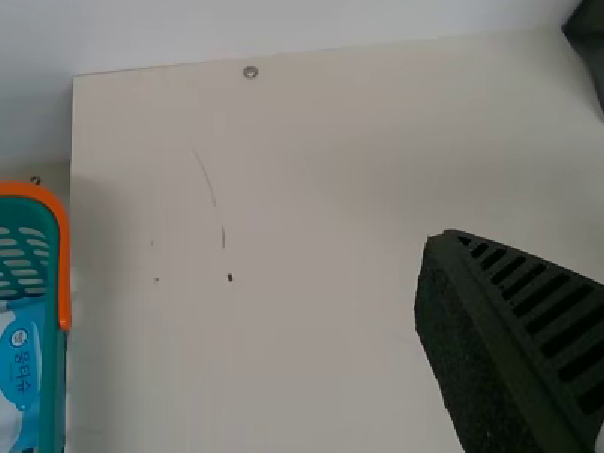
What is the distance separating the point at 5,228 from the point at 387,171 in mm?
328

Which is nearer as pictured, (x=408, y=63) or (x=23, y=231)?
(x=23, y=231)

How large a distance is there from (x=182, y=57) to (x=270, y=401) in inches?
12.72

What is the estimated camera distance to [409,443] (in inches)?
16.58

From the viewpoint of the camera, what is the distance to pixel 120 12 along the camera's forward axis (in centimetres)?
48.1

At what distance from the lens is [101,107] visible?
0.526 meters

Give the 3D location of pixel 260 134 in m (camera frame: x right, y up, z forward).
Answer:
(-0.039, 0.083, 0.524)

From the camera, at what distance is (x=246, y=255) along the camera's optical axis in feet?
1.551

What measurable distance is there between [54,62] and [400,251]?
354 mm

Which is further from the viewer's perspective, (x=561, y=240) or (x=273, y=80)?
(x=273, y=80)

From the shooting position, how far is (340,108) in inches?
21.37

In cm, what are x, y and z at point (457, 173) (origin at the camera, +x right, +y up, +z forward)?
(13.4, 4.7, 52.1)

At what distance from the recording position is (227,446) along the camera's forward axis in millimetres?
410

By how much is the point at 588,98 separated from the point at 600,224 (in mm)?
133

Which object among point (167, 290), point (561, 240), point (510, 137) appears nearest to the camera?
point (167, 290)

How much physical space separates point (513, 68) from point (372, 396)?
34.7 cm

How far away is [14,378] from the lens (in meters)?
0.498

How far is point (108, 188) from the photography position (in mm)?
491

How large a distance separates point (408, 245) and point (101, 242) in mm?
251

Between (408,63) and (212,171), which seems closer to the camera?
(212,171)

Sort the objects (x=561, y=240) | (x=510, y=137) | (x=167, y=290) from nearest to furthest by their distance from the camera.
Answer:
(x=167, y=290) < (x=561, y=240) < (x=510, y=137)

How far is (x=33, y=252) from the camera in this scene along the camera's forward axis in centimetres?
49.9

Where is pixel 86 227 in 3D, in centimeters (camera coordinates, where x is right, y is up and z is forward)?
(-18.0, -0.1, 47.3)
